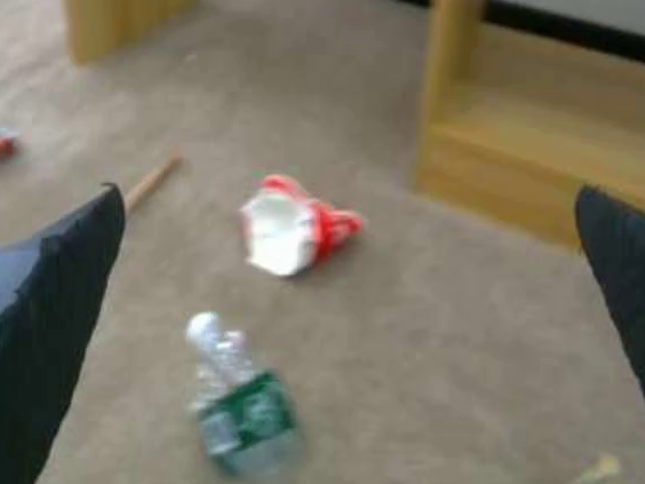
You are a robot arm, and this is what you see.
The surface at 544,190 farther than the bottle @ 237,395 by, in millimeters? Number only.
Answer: 213
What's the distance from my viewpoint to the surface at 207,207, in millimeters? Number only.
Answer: 762
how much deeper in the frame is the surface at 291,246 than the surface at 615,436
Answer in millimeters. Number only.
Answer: 103
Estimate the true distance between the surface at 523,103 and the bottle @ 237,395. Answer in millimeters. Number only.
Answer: 552
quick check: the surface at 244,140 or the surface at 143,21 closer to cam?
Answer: surface at 244,140
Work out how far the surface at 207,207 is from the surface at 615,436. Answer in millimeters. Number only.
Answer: 528
